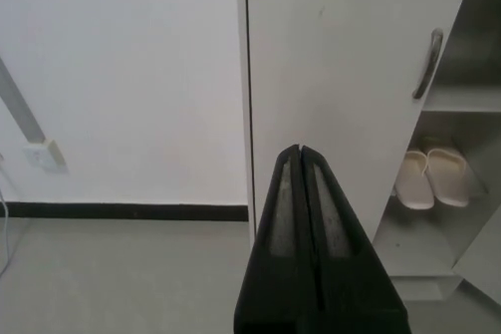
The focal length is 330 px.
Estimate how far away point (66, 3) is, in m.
0.614
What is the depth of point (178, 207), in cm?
97.9
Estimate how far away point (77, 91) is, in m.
0.733
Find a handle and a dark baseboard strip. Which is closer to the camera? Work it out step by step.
Handle: pixel (437, 33), depth ≈ 37.4 cm
Dark baseboard strip: pixel (145, 211), depth ≈ 98.7 cm
Compare the depths: 37.4 < 98.7
Answer: handle
